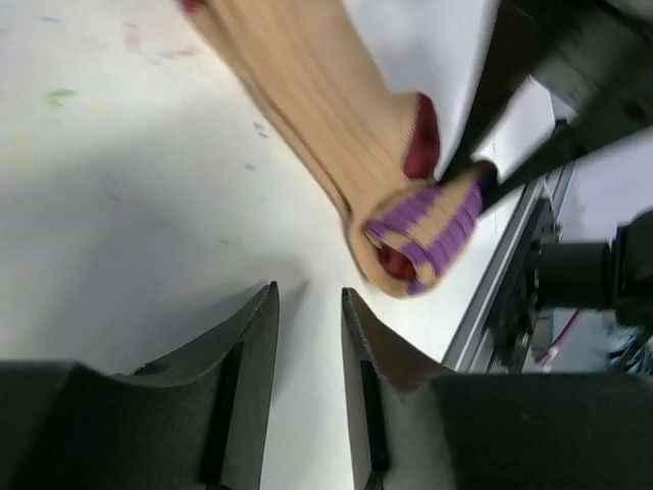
How far does the camera sit from point 508,343?
A: 0.610 metres
B: 2.213 metres
C: 1.162 metres
D: 0.321 metres
Answer: D: 0.321 metres
Can you measure point 219,398 to point 141,166?
A: 0.084 metres
B: 0.131 metres
Answer: A: 0.084 metres
What's the camera's distance to point 304,47?
A: 0.166 metres
B: 0.118 metres
C: 0.235 metres
D: 0.333 metres
Answer: A: 0.166 metres
depth from camera for point 141,166
A: 0.122 metres
B: 0.061 metres
C: 0.243 metres
Answer: A: 0.122 metres
